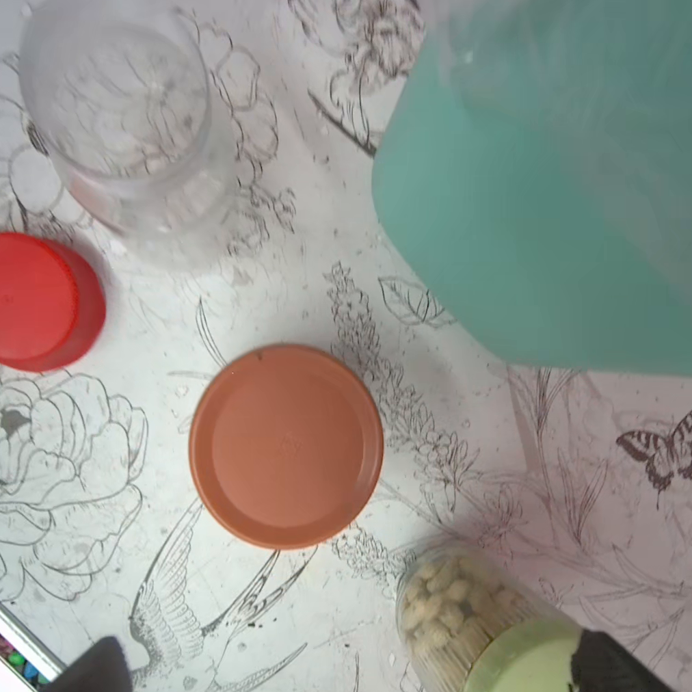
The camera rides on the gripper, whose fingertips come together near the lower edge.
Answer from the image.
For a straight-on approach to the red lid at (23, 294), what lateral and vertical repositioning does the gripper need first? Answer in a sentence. To face the red lid at (23, 294) head-on, the hand should translate 17.5 cm to the left and 2.6 cm up.
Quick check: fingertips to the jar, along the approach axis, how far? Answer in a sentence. Projected onto the approach axis, the distance from the fingertips to the jar comes to 8.5 cm.
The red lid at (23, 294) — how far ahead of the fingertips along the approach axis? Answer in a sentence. In the gripper's forward direction, the gap from the tips to the red lid at (23, 294) measures 17.8 cm.
